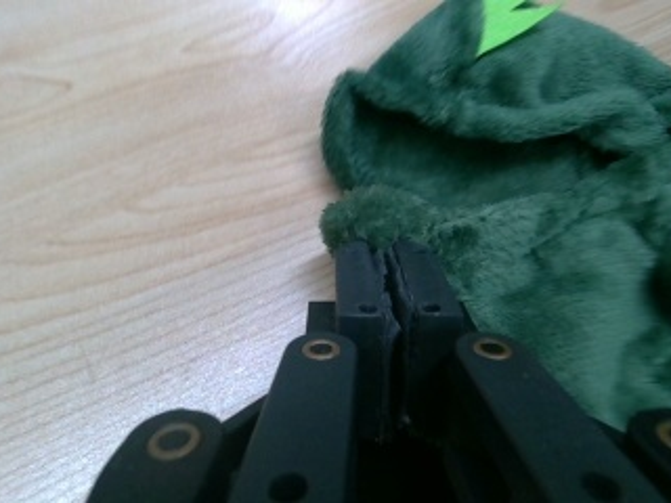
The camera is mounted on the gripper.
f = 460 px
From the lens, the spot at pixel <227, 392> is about 0.112 m away.
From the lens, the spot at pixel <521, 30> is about 0.140 m away.
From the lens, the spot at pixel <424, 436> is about 0.081 m away.
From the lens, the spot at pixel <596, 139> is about 0.124 m away.
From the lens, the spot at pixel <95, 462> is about 0.102 m away.
